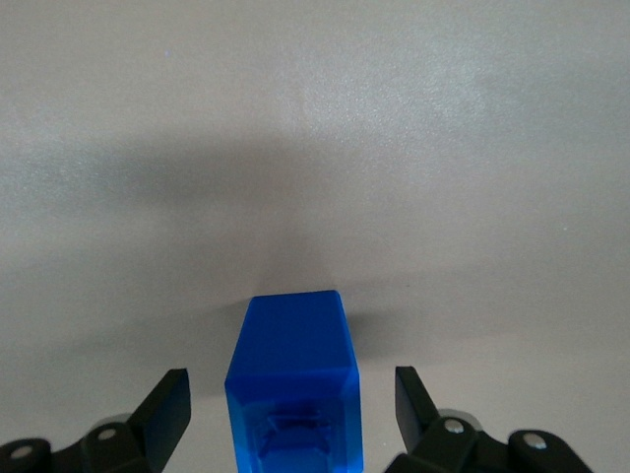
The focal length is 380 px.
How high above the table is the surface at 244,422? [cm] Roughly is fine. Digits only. 8
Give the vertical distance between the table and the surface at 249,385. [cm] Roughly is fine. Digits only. 7
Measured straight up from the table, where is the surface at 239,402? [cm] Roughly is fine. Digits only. 7
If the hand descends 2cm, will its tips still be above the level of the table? yes
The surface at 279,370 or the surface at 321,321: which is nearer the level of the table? surface at 321,321
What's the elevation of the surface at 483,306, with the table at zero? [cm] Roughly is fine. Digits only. 0
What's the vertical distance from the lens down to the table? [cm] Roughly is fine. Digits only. 18
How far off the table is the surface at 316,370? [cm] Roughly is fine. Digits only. 7
